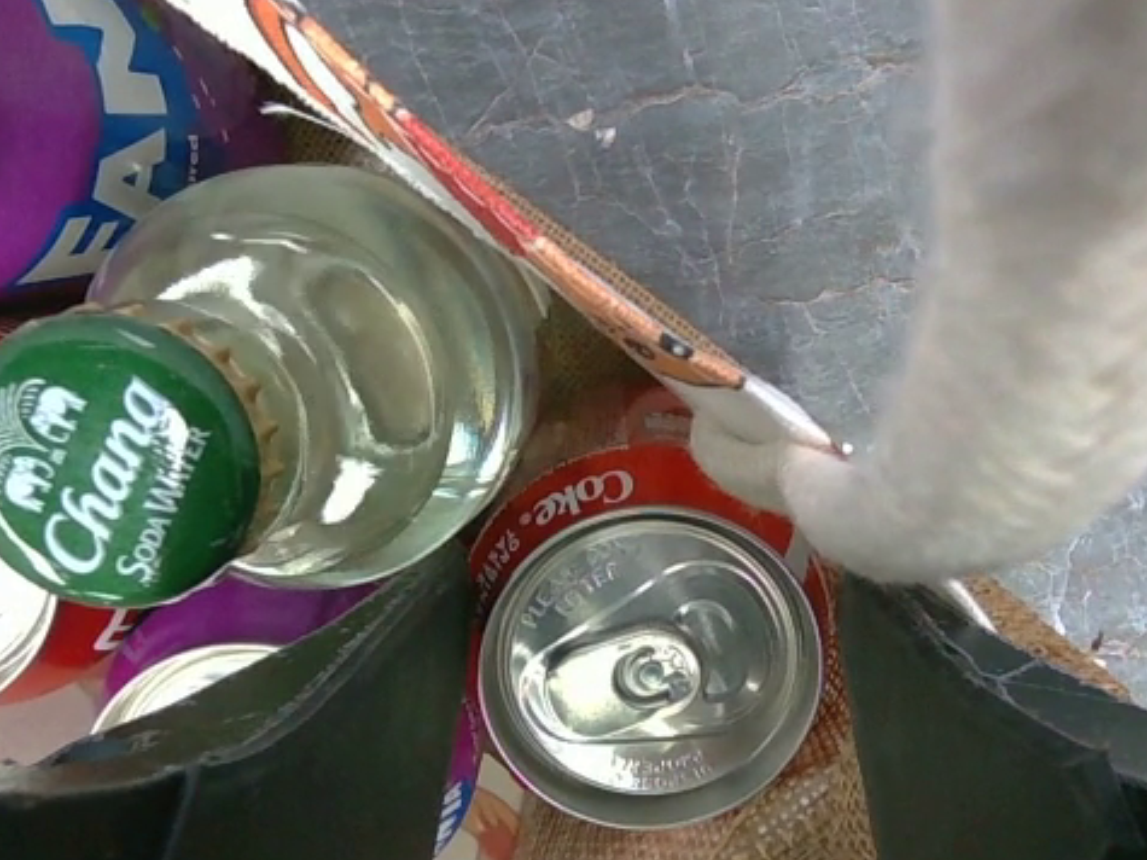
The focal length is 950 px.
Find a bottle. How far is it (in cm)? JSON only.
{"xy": [286, 392], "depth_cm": 9.3}
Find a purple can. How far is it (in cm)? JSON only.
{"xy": [61, 102], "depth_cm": 13.2}
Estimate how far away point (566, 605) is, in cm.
14.4
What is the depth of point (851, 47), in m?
0.236
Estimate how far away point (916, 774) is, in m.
0.107
